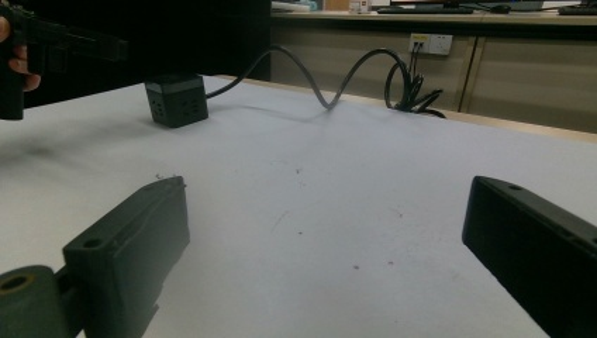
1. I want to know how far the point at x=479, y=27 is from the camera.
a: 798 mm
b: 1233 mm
b
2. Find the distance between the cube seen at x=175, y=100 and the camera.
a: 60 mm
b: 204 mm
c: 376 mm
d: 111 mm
c
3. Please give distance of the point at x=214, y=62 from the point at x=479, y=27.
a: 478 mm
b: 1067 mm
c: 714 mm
b
